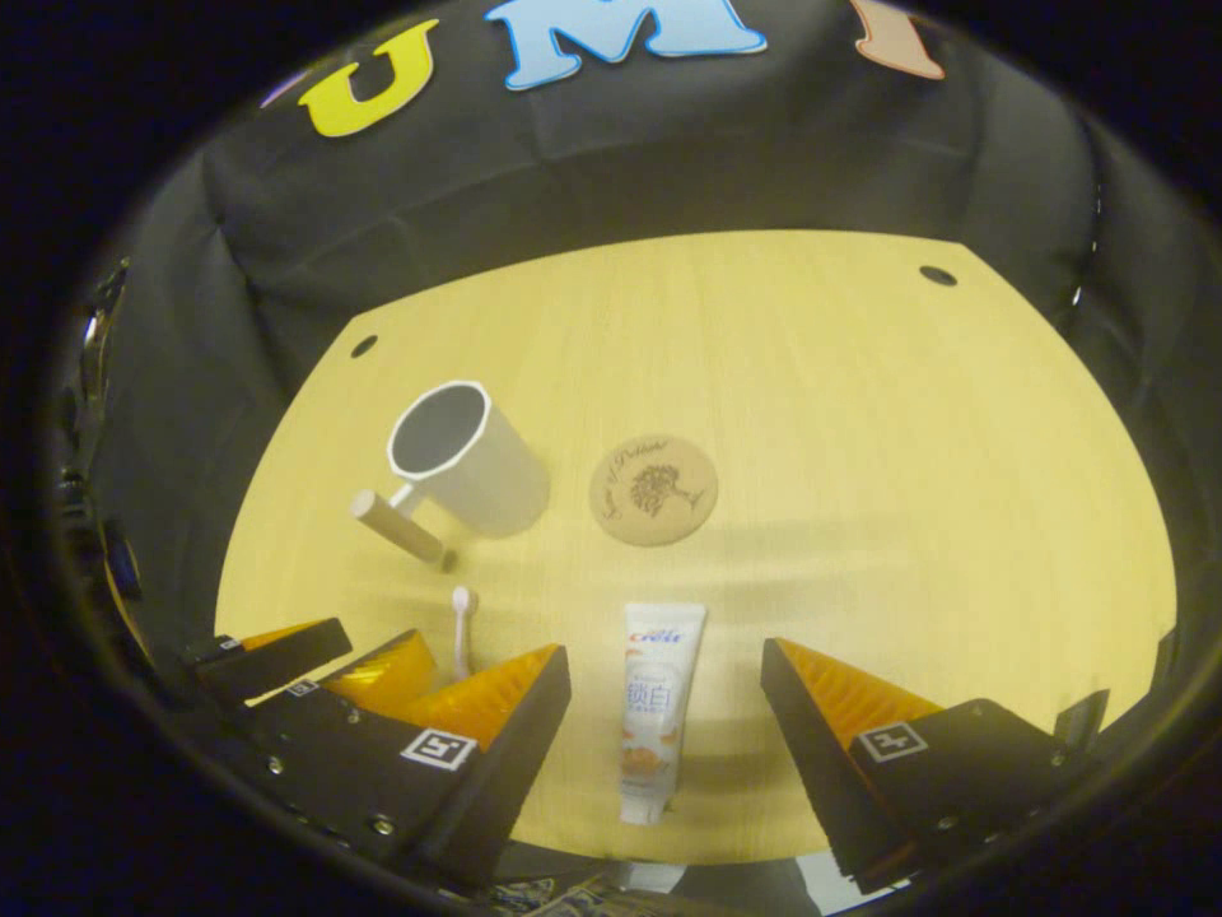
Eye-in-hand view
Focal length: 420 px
Does the round cork coaster seen at (654,485) measure less than 6.6 cm from side to side?
=> No
For the log: distance between the toothpaste seen at (666,625) and the cup seen at (467,466)? Give it in centimeters. No need to be exact.
=> 16 cm
Identify the one closer to the camera: the round cork coaster seen at (654,485) or the cup seen at (467,466).
=> The cup
